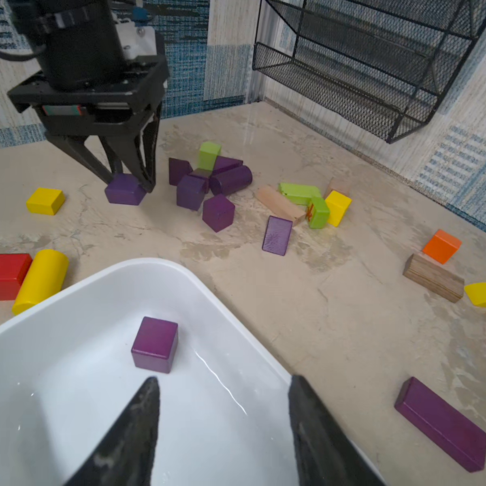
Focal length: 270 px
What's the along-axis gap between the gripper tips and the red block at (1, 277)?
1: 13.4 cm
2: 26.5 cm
1

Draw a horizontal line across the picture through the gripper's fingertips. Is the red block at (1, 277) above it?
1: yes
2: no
1

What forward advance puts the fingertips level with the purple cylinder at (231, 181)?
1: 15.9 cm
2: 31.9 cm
2

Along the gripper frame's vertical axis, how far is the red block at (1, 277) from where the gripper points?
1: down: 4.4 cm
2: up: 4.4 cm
1

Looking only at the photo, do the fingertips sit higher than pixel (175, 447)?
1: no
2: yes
2

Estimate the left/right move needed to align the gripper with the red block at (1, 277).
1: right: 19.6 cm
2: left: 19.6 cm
2

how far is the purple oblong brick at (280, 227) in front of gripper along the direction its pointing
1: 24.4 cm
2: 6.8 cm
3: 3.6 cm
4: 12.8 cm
1

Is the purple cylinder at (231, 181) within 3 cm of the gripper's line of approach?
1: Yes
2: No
1

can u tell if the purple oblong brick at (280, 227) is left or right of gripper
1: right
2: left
1

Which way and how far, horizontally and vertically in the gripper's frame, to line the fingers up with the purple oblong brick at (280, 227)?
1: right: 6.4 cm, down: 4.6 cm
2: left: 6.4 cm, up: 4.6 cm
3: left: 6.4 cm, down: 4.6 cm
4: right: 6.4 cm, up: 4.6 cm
1

